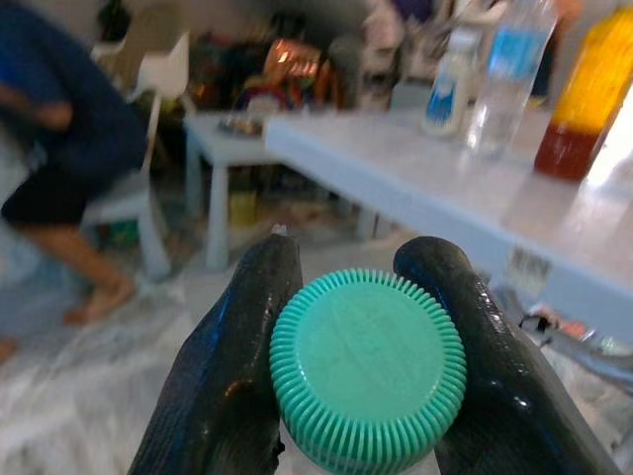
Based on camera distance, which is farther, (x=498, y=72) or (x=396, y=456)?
(x=498, y=72)

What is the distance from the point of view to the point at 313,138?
471mm

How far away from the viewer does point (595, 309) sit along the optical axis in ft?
0.945

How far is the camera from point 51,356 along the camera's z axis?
107.2 centimetres

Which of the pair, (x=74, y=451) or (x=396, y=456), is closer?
(x=396, y=456)

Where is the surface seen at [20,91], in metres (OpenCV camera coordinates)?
(-0.696, -0.333, 0.947)

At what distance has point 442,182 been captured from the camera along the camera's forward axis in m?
0.388

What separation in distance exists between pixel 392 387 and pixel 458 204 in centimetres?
31.8

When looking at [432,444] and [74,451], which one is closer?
[432,444]

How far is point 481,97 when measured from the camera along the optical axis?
53.0cm

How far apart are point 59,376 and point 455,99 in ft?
3.642

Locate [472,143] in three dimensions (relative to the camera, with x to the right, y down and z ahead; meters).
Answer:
(0.200, -0.113, 0.508)

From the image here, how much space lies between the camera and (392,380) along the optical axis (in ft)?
0.200

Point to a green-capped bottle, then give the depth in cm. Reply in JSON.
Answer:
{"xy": [368, 368], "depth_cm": 6.2}

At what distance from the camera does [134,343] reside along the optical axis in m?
1.126

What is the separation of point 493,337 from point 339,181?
396mm

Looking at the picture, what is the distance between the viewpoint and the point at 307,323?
6.5cm

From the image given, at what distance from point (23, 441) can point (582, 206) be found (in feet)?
3.708
